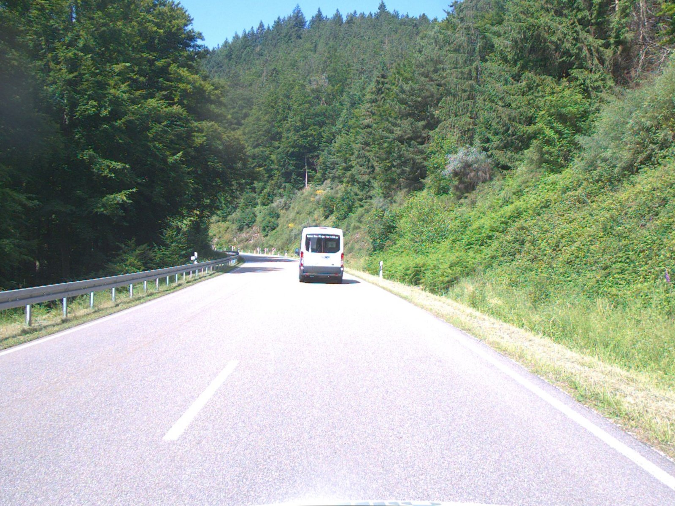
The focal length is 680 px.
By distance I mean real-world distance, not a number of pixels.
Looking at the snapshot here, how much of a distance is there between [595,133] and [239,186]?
54.1 metres

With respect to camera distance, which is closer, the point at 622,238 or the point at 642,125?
the point at 622,238

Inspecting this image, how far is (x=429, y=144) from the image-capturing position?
7227 cm

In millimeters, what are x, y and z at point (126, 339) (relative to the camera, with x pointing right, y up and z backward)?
(-3634, -1422, -11840)

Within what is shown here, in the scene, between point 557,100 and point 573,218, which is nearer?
point 573,218

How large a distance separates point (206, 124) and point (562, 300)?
5820cm

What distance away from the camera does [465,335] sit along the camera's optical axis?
1270 cm

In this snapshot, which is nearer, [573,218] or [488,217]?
[573,218]

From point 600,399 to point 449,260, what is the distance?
2225cm

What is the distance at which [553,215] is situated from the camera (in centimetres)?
2441

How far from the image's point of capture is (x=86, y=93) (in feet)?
174

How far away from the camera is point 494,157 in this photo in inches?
1763

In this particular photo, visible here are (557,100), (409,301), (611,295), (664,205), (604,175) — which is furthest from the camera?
(557,100)

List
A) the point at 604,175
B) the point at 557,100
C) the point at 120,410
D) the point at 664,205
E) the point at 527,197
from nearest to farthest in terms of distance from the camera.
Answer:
the point at 120,410 < the point at 664,205 < the point at 604,175 < the point at 527,197 < the point at 557,100

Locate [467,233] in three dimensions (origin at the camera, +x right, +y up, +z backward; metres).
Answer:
(6.22, 0.88, -32.51)

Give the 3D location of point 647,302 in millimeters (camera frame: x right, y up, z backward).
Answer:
(5856, -889, -12739)

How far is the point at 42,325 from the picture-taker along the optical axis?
45.6 ft

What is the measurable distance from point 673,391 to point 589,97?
2898 cm

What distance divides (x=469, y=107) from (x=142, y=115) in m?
29.8

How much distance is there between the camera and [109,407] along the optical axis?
6784 mm

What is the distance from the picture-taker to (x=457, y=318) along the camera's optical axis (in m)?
15.6

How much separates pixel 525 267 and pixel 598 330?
9042 millimetres

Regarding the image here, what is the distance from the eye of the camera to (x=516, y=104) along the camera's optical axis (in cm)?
3990
